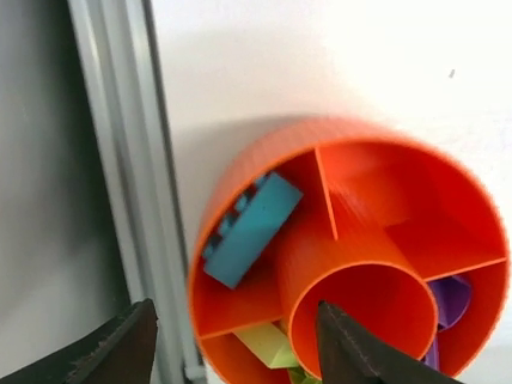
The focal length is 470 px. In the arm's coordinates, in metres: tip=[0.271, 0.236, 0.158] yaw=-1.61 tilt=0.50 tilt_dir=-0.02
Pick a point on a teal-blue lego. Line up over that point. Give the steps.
Teal-blue lego: pixel (268, 208)
Spot straight below the gripper: (243, 226)
Gap right in the image ≈ 0.014 m
Gap up in the image ≈ 0.009 m
Image right, in the arm's axes = (cos(yaw), sin(yaw)) = (cos(-1.61), sin(-1.61)) = (-0.039, -0.999)
Image up, in the arm's axes = (-sin(yaw), cos(yaw)) = (0.999, -0.039)
Move = gap right × image right + gap up × image up = 0.014 × (-0.039, -0.999) + 0.009 × (0.999, -0.039) = (0.008, -0.014) m
New position = tip + move = (0.271, 0.236) + (0.008, -0.014) = (0.279, 0.222) m
Distance to move = √(0.008² + (-0.014)²) = 0.016 m
Lined up already (within 0.02 m)? 0.016 < 0.02, so yes
